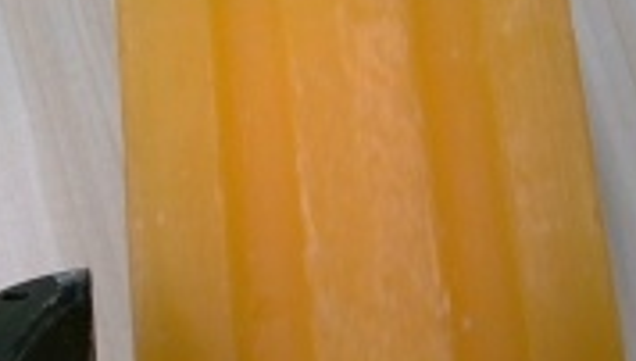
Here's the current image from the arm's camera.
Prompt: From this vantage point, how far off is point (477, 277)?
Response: 11 centimeters.

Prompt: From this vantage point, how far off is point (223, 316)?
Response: 11 centimeters.

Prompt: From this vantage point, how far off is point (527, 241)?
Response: 11 centimeters.

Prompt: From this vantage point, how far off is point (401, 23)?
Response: 12 centimeters.

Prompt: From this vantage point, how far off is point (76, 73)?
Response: 21 centimeters.

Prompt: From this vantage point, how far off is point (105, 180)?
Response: 20 centimeters.

